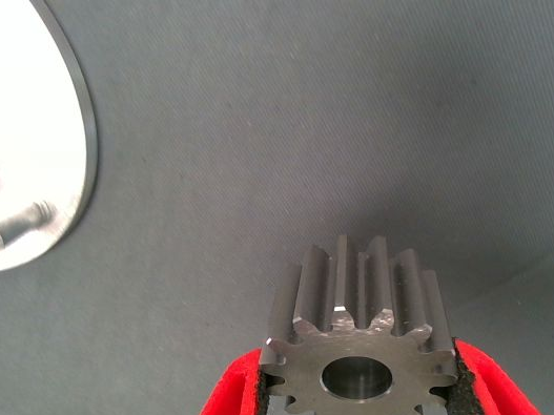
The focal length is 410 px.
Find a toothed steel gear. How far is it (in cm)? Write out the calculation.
Pixel: (360, 347)
Edge pixels: (269, 334), (448, 334)
Apparent size = 448 − 269 = 179 px
Actual size ≈ 3.6 cm
Distance from the camera = focal length × actual size ÷ apparent size = 410 × 3.6 ÷ 179 = 8.2 cm
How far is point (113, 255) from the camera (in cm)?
17.1
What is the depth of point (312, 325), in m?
0.078
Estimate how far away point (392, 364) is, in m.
0.083
